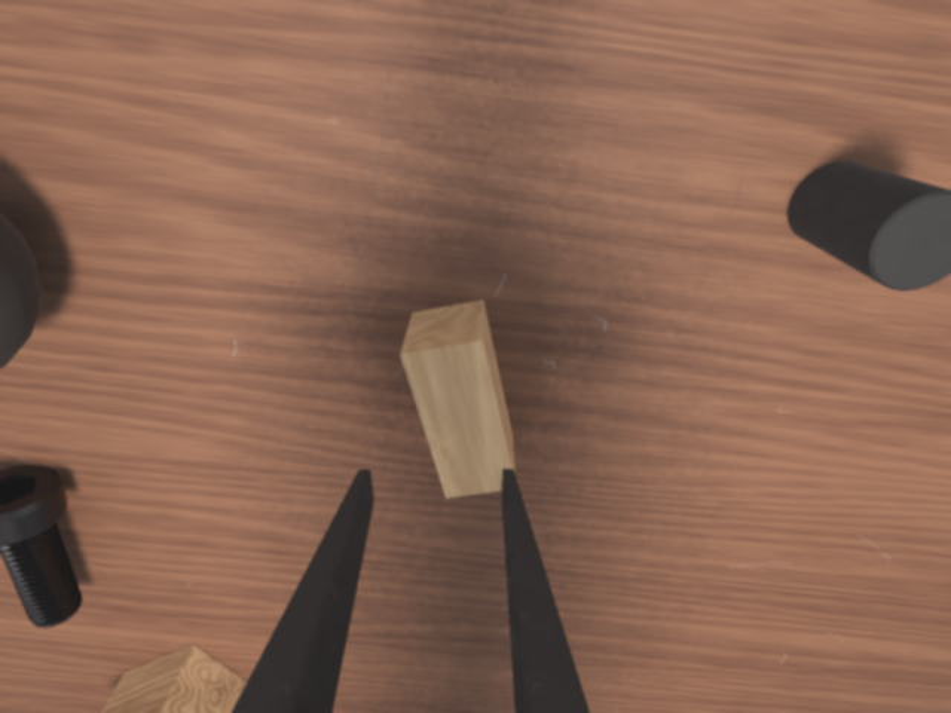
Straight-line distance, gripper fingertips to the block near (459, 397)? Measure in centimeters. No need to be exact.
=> ~3 cm
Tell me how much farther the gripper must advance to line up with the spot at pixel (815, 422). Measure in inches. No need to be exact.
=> ~2 in
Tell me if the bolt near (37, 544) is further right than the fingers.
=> Nope
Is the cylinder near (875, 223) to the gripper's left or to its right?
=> Right
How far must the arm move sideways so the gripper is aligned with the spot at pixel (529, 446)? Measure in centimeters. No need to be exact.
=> Right 3 cm
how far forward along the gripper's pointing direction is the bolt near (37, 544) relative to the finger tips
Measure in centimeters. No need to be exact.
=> ~4 cm
